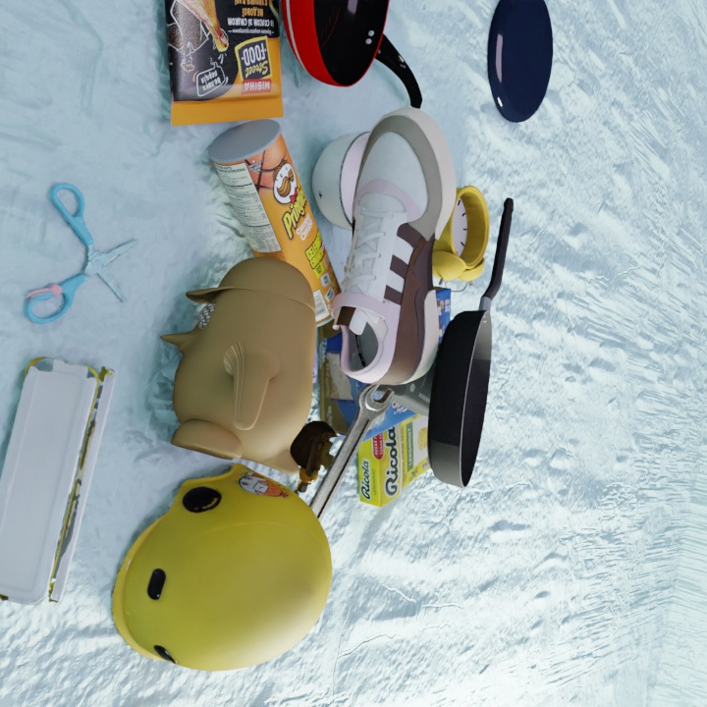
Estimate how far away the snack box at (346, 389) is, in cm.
114.3
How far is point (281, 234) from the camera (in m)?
0.900
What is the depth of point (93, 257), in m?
0.776
